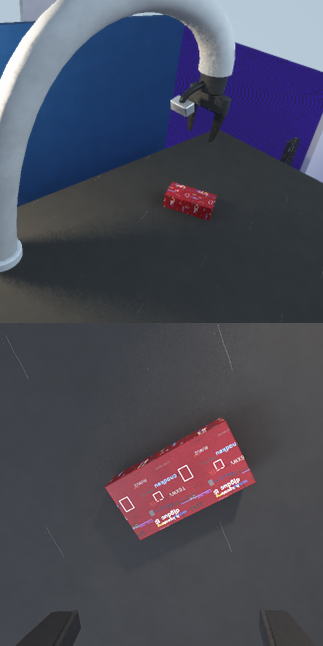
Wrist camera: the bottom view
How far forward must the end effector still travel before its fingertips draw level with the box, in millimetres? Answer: 179 millimetres ahead.
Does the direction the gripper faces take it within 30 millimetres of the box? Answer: yes
